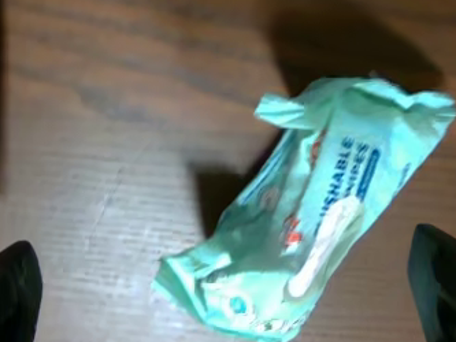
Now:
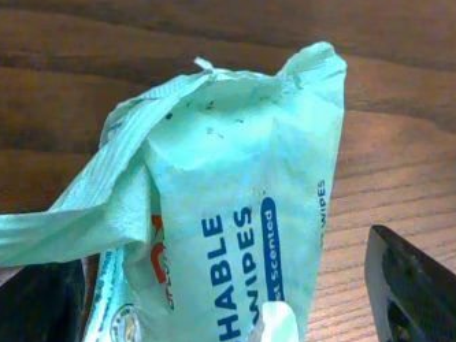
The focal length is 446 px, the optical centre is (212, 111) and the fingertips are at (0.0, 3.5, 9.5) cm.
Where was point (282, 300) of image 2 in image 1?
[361, 202]
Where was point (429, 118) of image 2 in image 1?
out of view
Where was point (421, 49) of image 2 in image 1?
out of view
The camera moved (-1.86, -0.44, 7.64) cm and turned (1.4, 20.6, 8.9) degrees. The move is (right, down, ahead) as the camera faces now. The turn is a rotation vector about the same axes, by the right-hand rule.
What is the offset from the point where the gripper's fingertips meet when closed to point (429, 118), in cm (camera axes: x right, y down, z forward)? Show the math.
Same point in image 1: out of view, so can't triangulate
Depth ≈ 13.8 cm
Right of the camera = (x - centre x) × depth / focal length = (429 - 212) × 13.8 / 446 = 6.7 cm
Down from the camera = (y - centre y) × depth / focal length = (118 - 111) × 13.8 / 446 = 0.2 cm
Offset = (right, down, depth) - fingertips = (6.7, 0.2, 13.8) - (0.0, 3.5, 9.5) = (6.7, -3.3, 4.3) cm
Would closing now pinch that exact spot? no
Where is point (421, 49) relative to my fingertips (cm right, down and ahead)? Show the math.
Same point in image 1: out of view, so can't triangulate
Depth ≈ 13.2 cm
Right of the camera = (x - centre x) × depth / focal length = (421 - 212) × 13.2 / 446 = 6.2 cm
Down from the camera = (y - centre y) × depth / focal length = (49 - 111) × 13.2 / 446 = -1.8 cm
Offset = (right, down, depth) - fingertips = (6.2, -1.8, 13.2) - (0.0, 3.5, 9.5) = (6.2, -5.3, 3.7) cm
Would closing now pinch that exact spot? no
